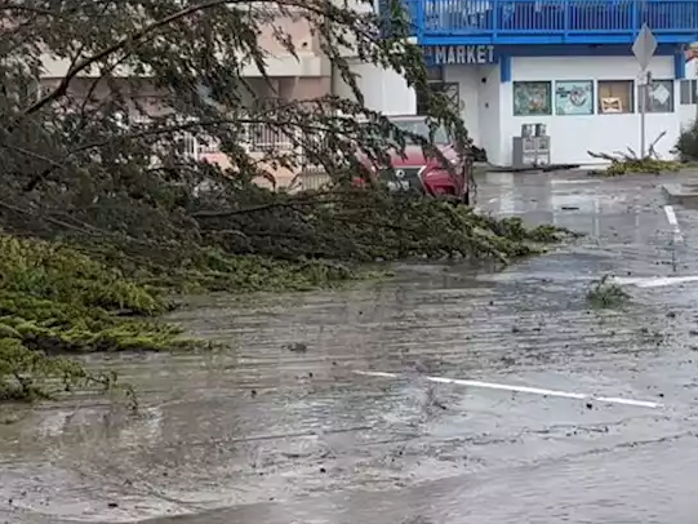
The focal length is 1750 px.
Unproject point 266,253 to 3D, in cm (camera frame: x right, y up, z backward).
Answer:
(-83, 9, -1768)

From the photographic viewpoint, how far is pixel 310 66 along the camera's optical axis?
41.7m

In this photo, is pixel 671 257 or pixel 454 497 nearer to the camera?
pixel 454 497

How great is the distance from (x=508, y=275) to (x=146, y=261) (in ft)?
12.5

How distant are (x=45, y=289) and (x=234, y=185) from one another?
450 centimetres

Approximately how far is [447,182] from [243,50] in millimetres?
8966

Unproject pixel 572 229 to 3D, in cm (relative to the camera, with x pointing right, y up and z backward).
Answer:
(302, 44, -2361)

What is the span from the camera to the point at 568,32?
4374 cm

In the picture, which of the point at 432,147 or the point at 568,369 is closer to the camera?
the point at 568,369

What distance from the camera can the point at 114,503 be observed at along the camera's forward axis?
326 inches

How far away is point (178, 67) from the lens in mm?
17016

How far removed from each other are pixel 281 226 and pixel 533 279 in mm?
2598

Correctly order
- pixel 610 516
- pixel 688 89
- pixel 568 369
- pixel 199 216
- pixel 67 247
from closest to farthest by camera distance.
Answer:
pixel 610 516 → pixel 568 369 → pixel 67 247 → pixel 199 216 → pixel 688 89

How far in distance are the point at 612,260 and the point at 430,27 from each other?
938 inches

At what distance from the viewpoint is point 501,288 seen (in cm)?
1650

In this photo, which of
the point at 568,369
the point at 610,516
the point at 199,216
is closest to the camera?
the point at 610,516

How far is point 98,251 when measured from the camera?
15570mm

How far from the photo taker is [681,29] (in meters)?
45.2

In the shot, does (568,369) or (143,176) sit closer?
(568,369)

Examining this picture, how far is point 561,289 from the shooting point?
16.3 meters

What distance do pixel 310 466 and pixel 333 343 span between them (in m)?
4.03

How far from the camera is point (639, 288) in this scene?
16339 millimetres

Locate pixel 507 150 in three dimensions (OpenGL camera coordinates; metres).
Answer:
(3.94, 2.77, -43.31)
